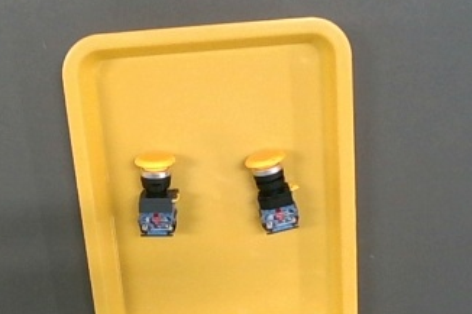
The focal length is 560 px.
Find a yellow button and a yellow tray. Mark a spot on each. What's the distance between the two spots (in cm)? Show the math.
Yellow button: at (155, 161), depth ~ 53.6 cm
Yellow tray: at (209, 93), depth ~ 54.5 cm
Difference in the image plane ~ 8.4 cm
Depth difference = 54.5 - 53.6 = 0.9 cm
Total distance = sqrt(difference in the image plane**2 + depth difference**2) = sqrt(8.4**2 + 0.9**2) = 8.4 cm
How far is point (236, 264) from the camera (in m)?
0.585
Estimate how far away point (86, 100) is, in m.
0.529
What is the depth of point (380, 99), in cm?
54.2
